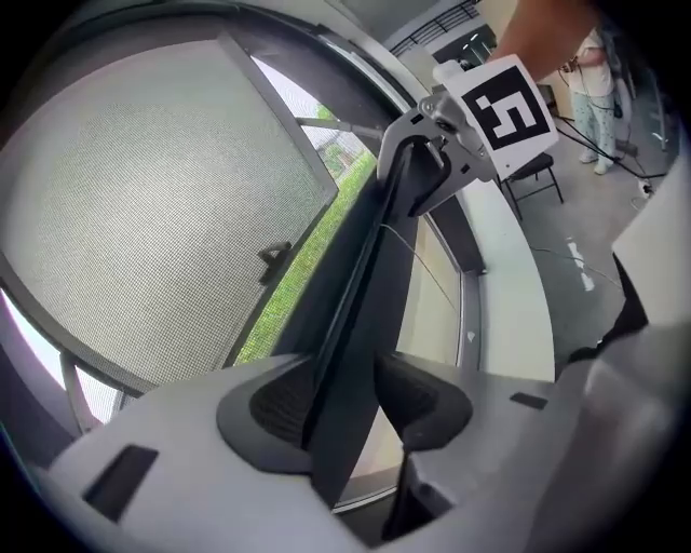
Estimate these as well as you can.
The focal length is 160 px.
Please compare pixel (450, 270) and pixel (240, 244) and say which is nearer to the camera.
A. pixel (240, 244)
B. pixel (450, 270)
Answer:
A
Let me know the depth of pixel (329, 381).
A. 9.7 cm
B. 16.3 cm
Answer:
A
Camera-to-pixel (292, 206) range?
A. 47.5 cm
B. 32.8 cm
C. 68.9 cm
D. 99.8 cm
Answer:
A
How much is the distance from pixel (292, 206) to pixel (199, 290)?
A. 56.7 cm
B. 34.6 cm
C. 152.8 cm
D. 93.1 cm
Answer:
B
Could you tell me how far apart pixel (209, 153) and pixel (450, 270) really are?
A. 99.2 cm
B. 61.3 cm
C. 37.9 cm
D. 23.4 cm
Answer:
A
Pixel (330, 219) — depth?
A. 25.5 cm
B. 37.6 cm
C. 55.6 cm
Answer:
C
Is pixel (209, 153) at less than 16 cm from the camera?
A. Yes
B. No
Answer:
B
